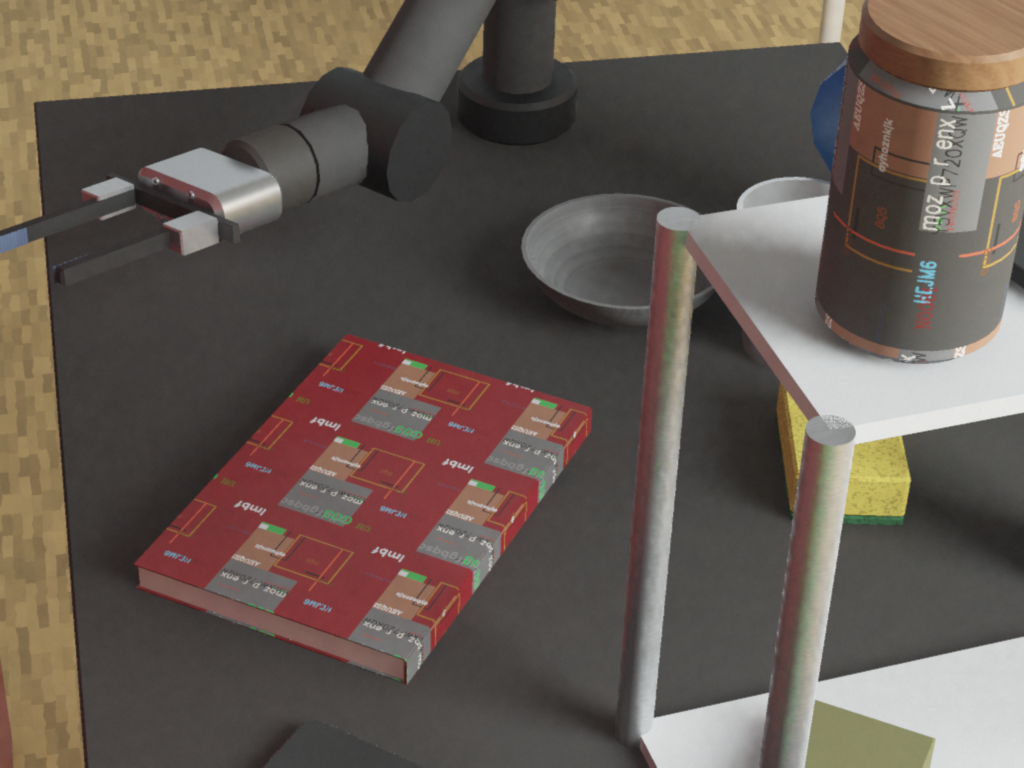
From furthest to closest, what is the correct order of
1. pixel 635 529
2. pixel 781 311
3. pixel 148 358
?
pixel 148 358, pixel 635 529, pixel 781 311

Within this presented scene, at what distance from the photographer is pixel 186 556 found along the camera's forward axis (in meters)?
1.229

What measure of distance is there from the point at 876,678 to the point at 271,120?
69.8 centimetres

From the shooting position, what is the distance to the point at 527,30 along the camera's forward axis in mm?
1595

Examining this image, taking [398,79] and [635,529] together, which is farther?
[398,79]

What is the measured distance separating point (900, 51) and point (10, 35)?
8.290 feet

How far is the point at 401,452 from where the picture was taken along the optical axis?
4.295 ft

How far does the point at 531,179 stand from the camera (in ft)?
5.238

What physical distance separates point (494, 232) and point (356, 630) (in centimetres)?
43.1

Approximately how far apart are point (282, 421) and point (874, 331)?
53.7 cm

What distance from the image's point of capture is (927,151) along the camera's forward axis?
2.692 feet

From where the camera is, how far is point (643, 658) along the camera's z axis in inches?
43.66

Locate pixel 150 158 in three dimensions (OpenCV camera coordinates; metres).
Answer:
(-0.261, -0.163, 1.604)

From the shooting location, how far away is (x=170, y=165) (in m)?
1.353

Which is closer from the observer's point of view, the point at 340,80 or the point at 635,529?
the point at 635,529

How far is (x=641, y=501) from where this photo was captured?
1.052 meters

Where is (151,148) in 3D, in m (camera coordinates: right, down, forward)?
(-0.262, -0.171, 1.615)
